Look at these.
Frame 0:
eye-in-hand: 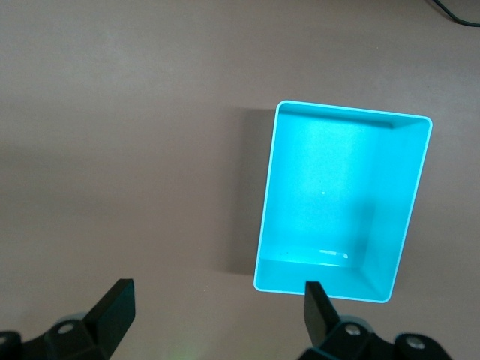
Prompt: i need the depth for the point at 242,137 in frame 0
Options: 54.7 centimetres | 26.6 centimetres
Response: 54.7 centimetres

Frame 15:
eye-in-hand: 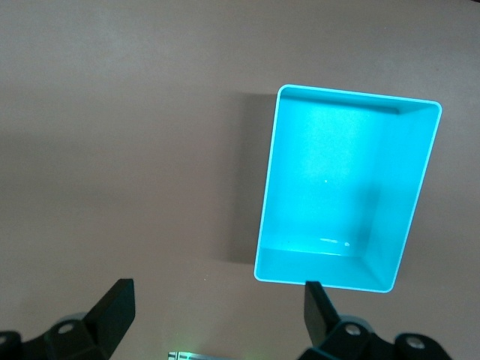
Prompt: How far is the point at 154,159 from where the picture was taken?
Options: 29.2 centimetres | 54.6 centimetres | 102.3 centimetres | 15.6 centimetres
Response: 54.6 centimetres

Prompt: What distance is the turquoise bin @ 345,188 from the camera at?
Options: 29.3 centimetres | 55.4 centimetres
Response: 55.4 centimetres

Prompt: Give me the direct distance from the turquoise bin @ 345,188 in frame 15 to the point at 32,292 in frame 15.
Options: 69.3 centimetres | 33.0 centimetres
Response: 69.3 centimetres

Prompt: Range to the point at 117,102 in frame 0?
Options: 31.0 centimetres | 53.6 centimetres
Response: 53.6 centimetres

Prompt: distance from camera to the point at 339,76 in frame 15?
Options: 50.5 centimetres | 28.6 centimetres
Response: 50.5 centimetres

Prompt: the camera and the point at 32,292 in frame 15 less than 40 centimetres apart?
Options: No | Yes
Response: No

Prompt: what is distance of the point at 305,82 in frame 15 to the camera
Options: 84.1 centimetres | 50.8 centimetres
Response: 50.8 centimetres

